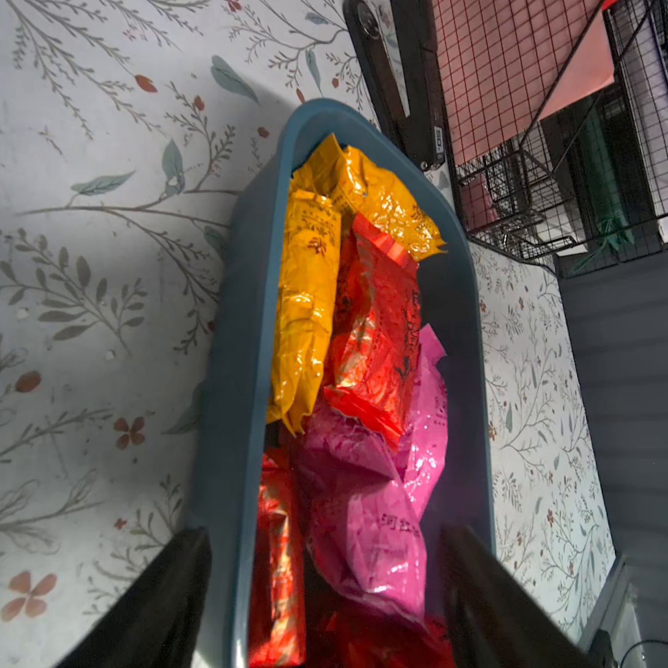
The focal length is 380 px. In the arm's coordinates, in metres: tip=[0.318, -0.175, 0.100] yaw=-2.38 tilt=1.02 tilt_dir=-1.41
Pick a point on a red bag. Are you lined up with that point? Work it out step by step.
Red bag: at (372, 355)
Going straight down, the gripper lands at: (248, 530)
Error right in the picture: about 0.045 m
Error up in the picture: about 0.058 m
Picture right, in the arm's axes = (cos(yaw), sin(yaw)) = (cos(-2.38), sin(-2.38)) = (-0.724, -0.690)
Picture up, in the arm's axes = (-sin(yaw), cos(yaw)) = (0.690, -0.724)
Move = error right * picture right + error up * picture up = 0.045 * (-0.724, -0.690) + 0.058 * (0.690, -0.724) = (0.007, -0.073) m
Target = tip + move = (0.318, -0.175) + (0.007, -0.073) = (0.325, -0.248) m
Length of the move = sqrt(0.007^2 + (-0.073)^2) = 0.073 m
Lined up (within 0.02 m)? 0.073 >= 0.02, so no
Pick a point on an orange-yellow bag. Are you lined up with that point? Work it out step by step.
Orange-yellow bag: at (309, 242)
Going straight down, the gripper lands at: (248, 530)
Error right in the picture: about 0.016 m
Error up in the picture: about 0.098 m
Picture right, in the arm's axes = (cos(yaw), sin(yaw)) = (cos(-2.38), sin(-2.38)) = (-0.724, -0.690)
Picture up, in the arm's axes = (-sin(yaw), cos(yaw)) = (0.690, -0.724)
Move = error right * picture right + error up * picture up = 0.016 * (-0.724, -0.690) + 0.098 * (0.690, -0.724) = (0.056, -0.082) m
Target = tip + move = (0.318, -0.175) + (0.056, -0.082) = (0.374, -0.257) m
Length of the move = sqrt(0.056^2 + (-0.082)^2) = 0.099 m
Lined up (within 0.02 m)? 0.099 >= 0.02, so no
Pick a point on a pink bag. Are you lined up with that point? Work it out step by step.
Pink bag: at (421, 451)
Going straight down, the gripper lands at: (248, 530)
Error right in the picture: about 0.091 m
Error up in the picture: about 0.025 m
Picture right, in the arm's axes = (cos(yaw), sin(yaw)) = (cos(-2.38), sin(-2.38)) = (-0.724, -0.690)
Picture up, in the arm's axes = (-sin(yaw), cos(yaw)) = (0.690, -0.724)
Move = error right * picture right + error up * picture up = 0.091 * (-0.724, -0.690) + 0.025 * (0.690, -0.724) = (-0.049, -0.081) m
Target = tip + move = (0.318, -0.175) + (-0.049, -0.081) = (0.269, -0.256) m
Length of the move = sqrt((-0.049)^2 + (-0.081)^2) = 0.095 m
Lined up (within 0.02 m)? 0.095 >= 0.02, so no
